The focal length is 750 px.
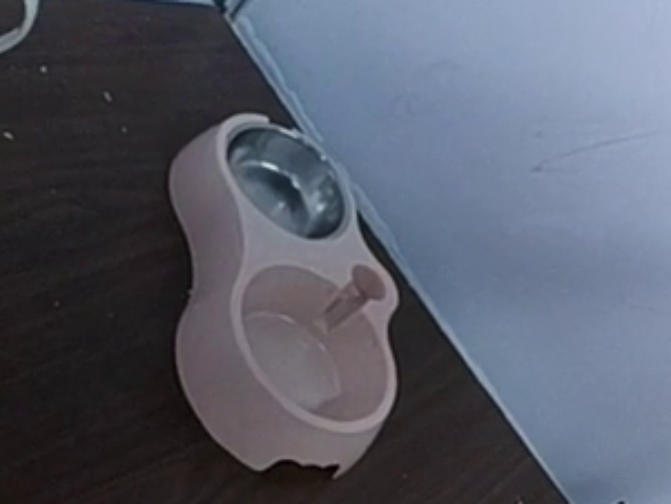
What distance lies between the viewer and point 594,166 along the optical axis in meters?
0.649

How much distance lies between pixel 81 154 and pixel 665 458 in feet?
1.916

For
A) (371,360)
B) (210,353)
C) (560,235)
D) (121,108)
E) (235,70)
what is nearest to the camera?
(210,353)

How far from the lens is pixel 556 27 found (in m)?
0.647

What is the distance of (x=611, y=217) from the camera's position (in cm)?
64.7

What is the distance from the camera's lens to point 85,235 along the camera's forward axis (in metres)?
0.495

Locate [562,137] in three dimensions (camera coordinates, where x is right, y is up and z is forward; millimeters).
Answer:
(207, 107, 661)

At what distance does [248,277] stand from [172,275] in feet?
0.215

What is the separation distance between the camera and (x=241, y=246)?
0.513 metres

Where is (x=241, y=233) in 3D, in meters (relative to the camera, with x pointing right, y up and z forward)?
(-0.065, 0.013, 0.520)

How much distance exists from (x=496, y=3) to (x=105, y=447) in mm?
520

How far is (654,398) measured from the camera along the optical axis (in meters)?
0.650

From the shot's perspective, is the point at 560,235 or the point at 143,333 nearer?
the point at 143,333

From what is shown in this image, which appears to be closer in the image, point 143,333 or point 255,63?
point 143,333

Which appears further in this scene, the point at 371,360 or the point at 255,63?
the point at 255,63

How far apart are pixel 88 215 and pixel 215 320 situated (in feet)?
0.401

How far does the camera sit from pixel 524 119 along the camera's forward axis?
679 millimetres

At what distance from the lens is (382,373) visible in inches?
20.84

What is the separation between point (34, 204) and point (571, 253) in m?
0.468

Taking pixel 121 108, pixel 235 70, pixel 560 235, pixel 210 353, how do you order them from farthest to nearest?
pixel 235 70
pixel 560 235
pixel 121 108
pixel 210 353

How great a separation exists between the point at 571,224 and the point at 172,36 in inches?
16.72

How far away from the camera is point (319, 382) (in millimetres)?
540

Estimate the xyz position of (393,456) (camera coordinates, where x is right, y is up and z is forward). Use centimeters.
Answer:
(4.2, -15.5, 55.5)
